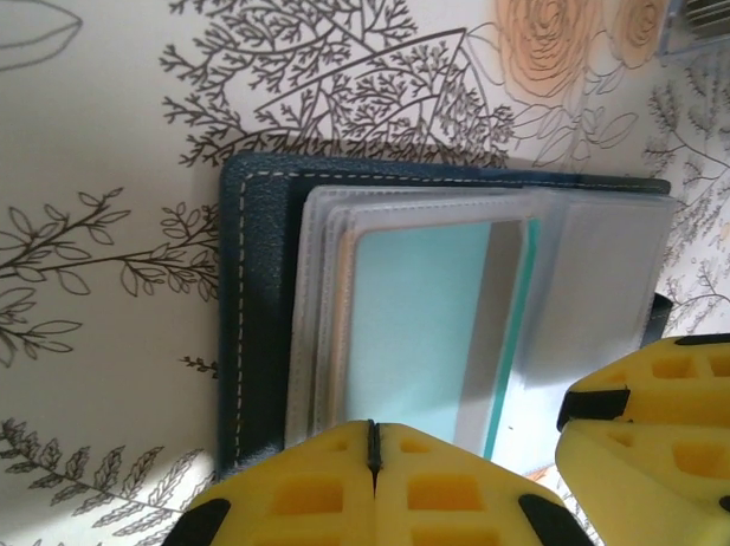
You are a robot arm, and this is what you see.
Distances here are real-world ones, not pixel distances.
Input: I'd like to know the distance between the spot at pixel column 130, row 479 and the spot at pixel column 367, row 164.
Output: approx. 76 mm
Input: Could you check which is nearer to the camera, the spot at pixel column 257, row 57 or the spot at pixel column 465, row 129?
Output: the spot at pixel column 257, row 57
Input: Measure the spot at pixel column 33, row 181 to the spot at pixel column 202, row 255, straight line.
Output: approx. 27 mm
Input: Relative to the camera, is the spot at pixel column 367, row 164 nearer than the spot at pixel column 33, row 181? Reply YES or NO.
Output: NO
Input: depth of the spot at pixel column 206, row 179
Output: approx. 77 mm
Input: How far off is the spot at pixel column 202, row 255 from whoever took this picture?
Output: approx. 81 mm
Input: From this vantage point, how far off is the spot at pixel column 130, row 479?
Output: approx. 86 mm
